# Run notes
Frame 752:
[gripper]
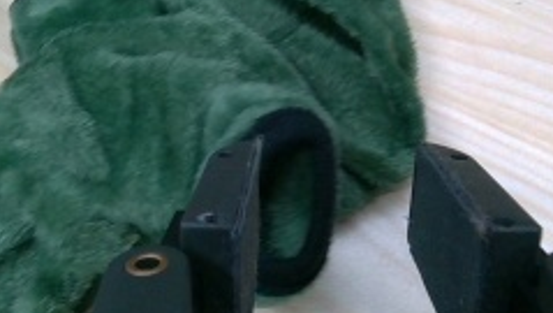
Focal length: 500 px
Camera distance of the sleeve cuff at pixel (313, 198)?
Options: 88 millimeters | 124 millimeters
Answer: 124 millimeters
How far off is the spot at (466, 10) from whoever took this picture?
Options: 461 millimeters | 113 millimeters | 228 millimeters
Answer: 228 millimeters
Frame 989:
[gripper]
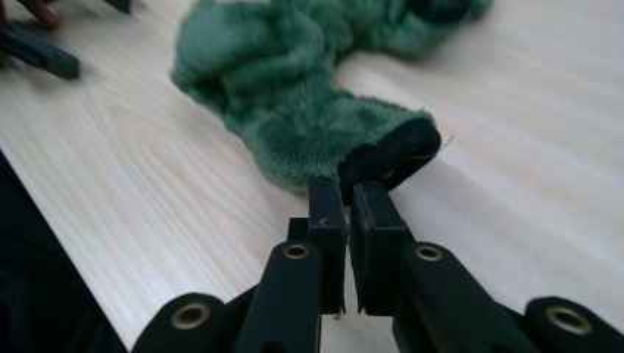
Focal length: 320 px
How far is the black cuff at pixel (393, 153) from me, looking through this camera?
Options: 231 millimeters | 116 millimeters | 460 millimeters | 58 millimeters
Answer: 116 millimeters
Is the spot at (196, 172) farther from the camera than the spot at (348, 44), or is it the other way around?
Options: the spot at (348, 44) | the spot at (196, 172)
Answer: the spot at (348, 44)
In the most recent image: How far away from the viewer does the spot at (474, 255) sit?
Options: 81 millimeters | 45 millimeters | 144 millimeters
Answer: 144 millimeters
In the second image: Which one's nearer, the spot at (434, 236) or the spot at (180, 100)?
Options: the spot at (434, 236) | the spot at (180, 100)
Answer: the spot at (434, 236)
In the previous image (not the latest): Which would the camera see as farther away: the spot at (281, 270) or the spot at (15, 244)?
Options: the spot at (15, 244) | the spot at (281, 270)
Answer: the spot at (15, 244)
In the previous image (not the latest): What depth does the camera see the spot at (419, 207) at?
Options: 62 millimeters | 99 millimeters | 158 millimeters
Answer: 99 millimeters
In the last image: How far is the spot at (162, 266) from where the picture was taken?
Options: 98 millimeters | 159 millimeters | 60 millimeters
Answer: 159 millimeters
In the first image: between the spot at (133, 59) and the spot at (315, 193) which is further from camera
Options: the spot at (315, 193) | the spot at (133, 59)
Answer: the spot at (133, 59)
